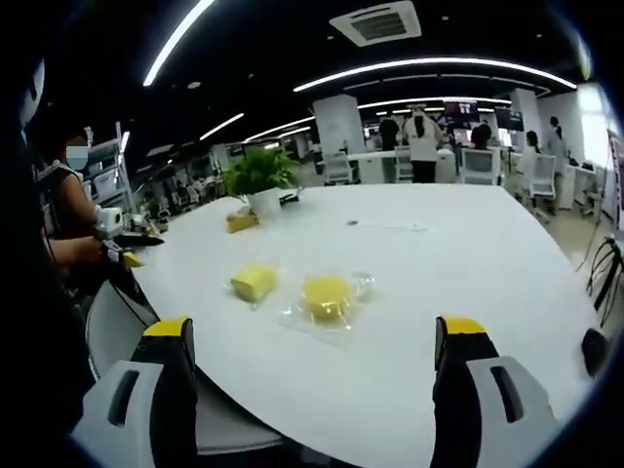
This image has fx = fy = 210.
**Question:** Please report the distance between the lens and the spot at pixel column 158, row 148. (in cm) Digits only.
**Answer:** 417.0

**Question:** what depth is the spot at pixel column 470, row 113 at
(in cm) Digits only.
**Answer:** 204.8

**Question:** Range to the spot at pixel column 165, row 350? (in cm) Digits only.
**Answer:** 6.5

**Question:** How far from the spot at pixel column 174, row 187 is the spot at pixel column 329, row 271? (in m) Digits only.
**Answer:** 5.907

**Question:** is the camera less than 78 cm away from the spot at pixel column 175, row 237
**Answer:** no

